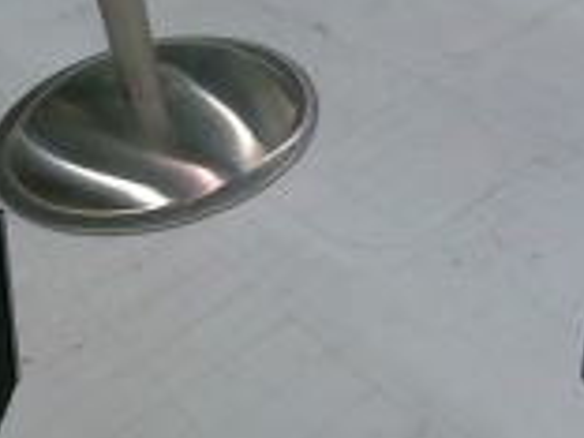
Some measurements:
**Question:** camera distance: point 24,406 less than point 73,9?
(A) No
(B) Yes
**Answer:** (B)

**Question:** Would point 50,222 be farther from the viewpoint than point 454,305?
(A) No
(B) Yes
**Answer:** (B)

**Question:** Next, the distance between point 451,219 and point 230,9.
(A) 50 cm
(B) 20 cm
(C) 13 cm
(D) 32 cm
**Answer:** (B)

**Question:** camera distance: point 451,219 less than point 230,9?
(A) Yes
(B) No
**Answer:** (A)

